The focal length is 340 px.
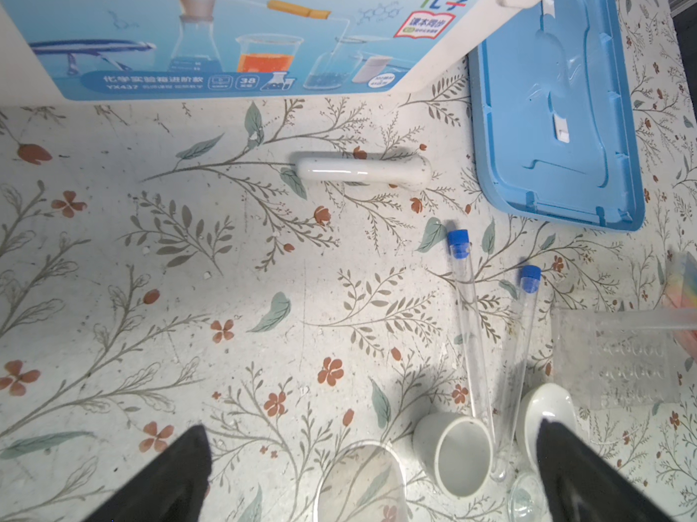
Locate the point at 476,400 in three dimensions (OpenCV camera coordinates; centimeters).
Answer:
(9.7, 9.8, 24.9)

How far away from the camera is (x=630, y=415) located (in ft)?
1.07

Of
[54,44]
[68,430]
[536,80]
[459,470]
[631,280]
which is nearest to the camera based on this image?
[54,44]

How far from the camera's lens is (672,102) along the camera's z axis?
46.2cm

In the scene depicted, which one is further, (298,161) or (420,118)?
(420,118)

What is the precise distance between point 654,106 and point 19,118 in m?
0.66

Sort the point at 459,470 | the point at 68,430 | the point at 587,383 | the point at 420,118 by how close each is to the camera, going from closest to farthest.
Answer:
the point at 68,430 → the point at 459,470 → the point at 420,118 → the point at 587,383

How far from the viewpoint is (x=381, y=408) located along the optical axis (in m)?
0.22

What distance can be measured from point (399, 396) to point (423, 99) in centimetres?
21.7

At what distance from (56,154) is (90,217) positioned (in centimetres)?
3.2

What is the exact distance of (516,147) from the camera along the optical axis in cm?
30.1

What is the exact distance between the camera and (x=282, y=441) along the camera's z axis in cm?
19.8

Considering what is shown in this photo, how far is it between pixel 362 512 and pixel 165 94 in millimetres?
249

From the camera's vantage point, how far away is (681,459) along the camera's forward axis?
0.35m

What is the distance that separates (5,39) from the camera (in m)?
0.12

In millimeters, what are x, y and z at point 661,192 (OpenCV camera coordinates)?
(417, -85, 413)

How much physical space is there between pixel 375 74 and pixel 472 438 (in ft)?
0.74

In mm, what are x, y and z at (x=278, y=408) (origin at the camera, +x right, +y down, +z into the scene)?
(-39, 79, 200)

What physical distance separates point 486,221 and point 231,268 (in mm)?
208

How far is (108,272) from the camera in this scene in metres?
0.18

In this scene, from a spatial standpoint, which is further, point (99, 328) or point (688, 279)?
point (688, 279)

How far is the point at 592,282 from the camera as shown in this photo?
1.081ft
